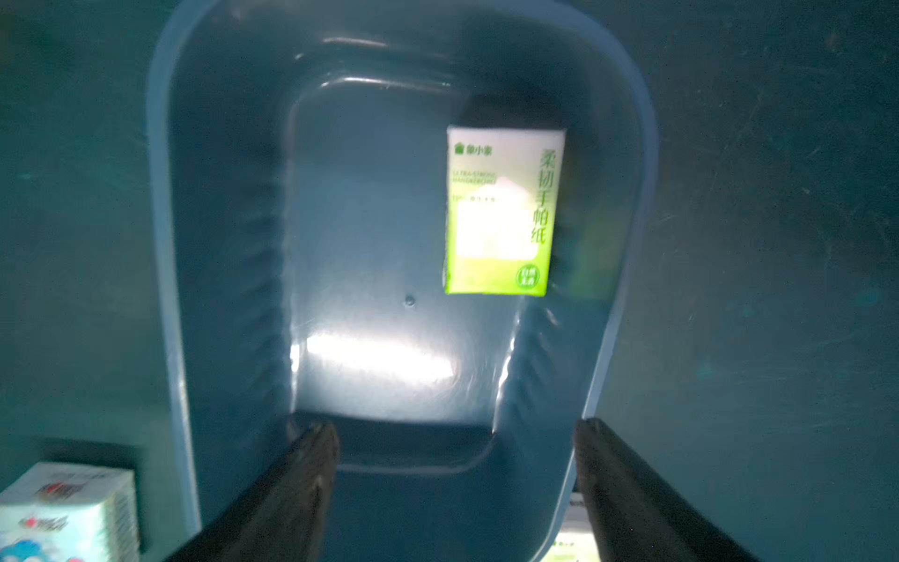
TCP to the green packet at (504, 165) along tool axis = 8.3 cm
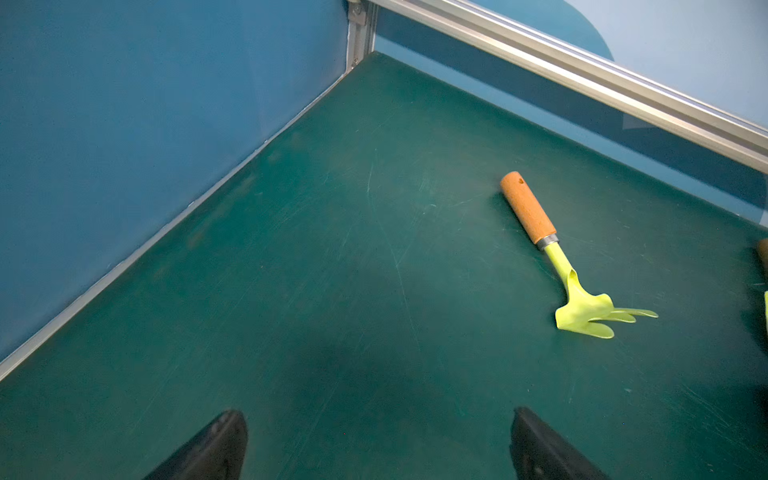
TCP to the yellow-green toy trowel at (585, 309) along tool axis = 12.3 cm
